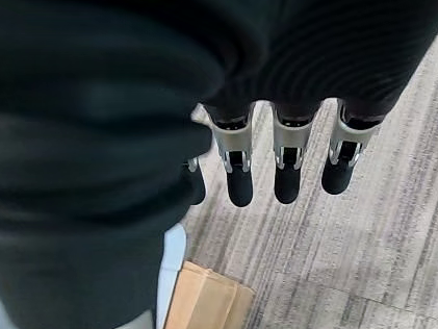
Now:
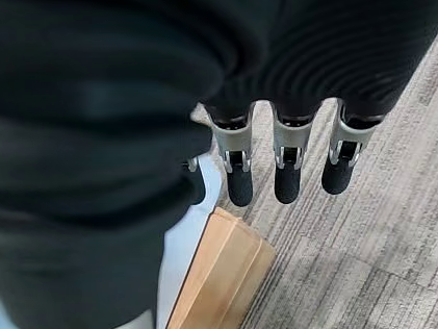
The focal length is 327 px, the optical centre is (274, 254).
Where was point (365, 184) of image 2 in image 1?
[330, 216]
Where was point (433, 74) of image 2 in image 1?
hidden
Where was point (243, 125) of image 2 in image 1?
on the gripper
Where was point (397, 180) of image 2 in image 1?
[361, 207]
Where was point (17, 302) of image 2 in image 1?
on the gripper
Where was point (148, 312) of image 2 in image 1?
on the gripper
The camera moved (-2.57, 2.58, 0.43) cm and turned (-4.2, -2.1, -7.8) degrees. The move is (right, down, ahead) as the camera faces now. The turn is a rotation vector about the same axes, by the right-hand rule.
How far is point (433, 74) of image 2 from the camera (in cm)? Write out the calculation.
Match in image 1: hidden, so can't triangulate
Depth by eye ≈ 60.3 cm
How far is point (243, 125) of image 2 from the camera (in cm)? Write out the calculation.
Match in image 1: it moves with the camera, so can't triangulate
Depth by eye ≈ 13.6 cm
